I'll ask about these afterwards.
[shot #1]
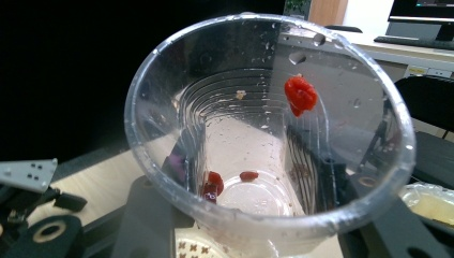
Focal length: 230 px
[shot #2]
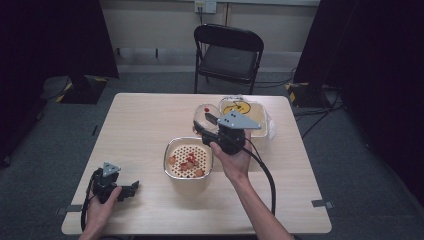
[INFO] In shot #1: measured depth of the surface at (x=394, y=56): 45 inches
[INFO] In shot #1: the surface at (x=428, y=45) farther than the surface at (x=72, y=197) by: 31 inches
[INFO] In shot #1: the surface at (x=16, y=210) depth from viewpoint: 11 inches
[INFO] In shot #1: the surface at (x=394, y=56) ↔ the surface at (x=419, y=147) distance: 18 inches
